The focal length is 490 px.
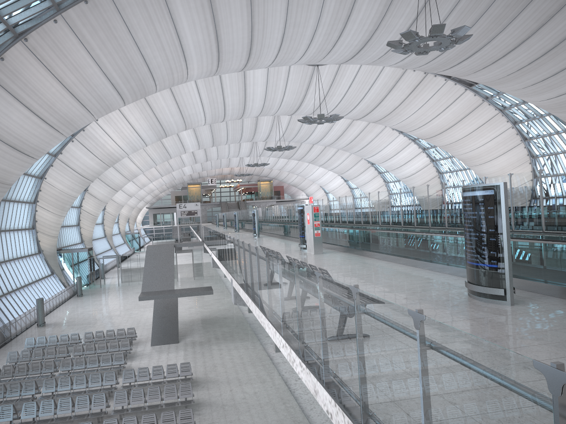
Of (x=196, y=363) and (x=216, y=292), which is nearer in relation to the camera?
(x=196, y=363)

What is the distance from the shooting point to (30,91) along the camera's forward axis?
24457mm

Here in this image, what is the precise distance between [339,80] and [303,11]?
61.5ft

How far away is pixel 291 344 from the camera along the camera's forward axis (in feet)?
19.2

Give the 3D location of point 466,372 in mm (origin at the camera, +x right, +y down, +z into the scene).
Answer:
(800, 701, 2141)

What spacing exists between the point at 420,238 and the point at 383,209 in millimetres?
6021

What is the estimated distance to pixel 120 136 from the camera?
43461 millimetres

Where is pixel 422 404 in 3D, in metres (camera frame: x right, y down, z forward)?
(0.73, 1.01, 2.57)

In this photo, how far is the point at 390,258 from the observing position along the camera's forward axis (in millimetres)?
14156

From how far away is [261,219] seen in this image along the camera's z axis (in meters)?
47.3

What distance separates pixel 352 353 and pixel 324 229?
1741 cm

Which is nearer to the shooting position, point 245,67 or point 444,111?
point 245,67

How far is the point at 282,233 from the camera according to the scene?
30189 mm

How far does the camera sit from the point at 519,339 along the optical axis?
18.5ft

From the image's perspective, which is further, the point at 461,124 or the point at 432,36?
the point at 461,124

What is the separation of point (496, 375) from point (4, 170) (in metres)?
30.1

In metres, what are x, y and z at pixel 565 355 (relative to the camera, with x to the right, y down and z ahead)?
(2.88, 1.46, 4.99)

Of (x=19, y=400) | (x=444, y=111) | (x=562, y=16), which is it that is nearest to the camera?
(x=19, y=400)

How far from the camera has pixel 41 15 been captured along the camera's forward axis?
21845 mm

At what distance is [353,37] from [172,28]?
11288 mm

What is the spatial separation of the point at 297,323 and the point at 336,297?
160 cm

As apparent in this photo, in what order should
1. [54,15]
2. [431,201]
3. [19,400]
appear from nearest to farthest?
1. [431,201]
2. [19,400]
3. [54,15]

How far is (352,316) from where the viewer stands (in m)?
3.59
